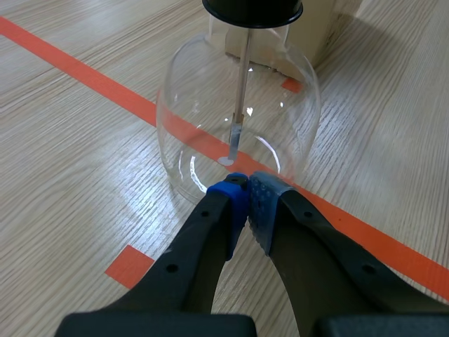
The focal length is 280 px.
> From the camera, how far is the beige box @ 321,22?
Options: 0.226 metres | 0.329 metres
0.226 metres
